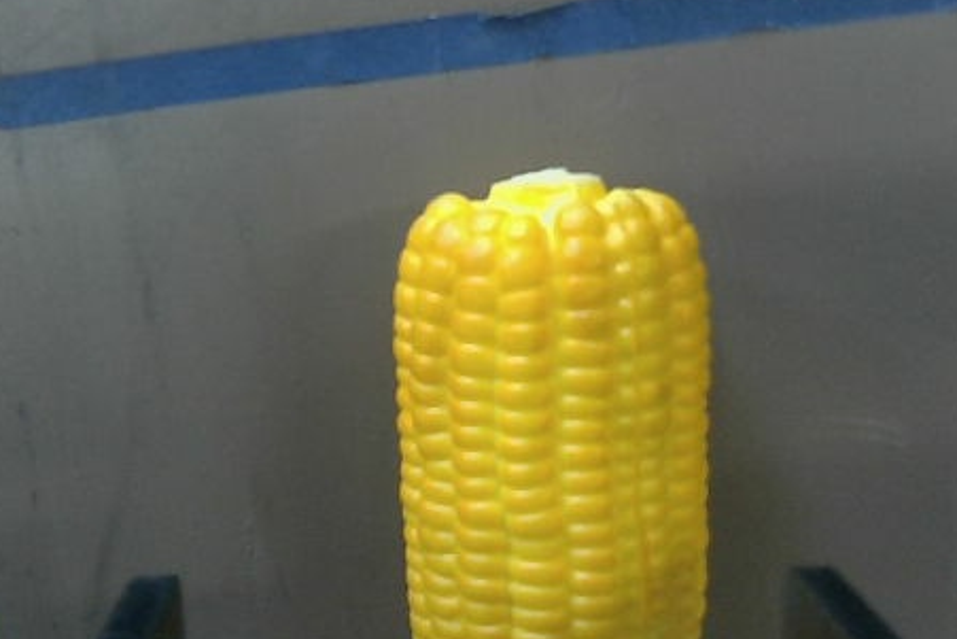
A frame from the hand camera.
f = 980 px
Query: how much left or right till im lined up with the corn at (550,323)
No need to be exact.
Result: right 0.01 m
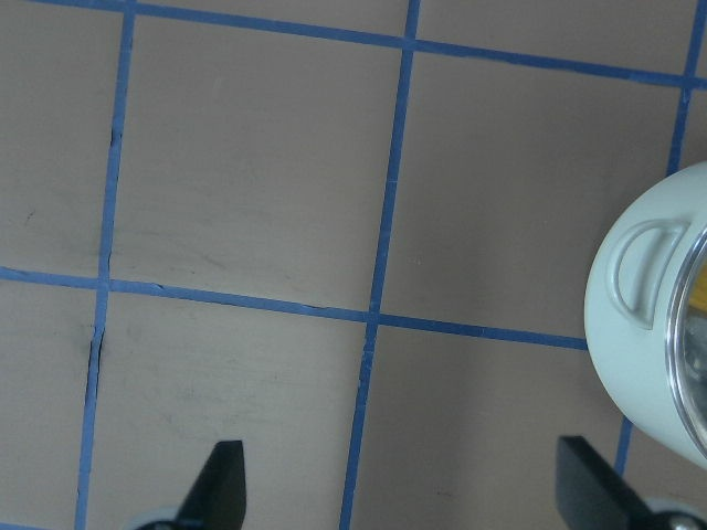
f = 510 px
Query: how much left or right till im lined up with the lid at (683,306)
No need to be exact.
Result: right 0.20 m
